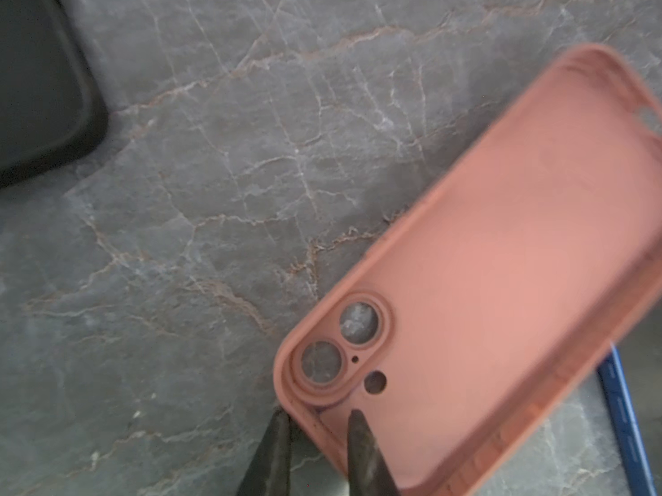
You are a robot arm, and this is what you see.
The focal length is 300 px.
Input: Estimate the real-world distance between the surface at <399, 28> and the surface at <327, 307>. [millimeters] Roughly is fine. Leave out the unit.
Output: 102
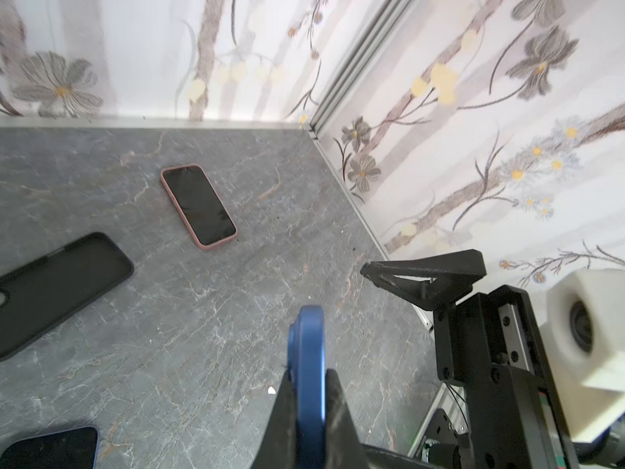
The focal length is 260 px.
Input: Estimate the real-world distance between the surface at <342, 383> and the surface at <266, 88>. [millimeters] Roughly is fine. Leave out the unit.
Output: 615
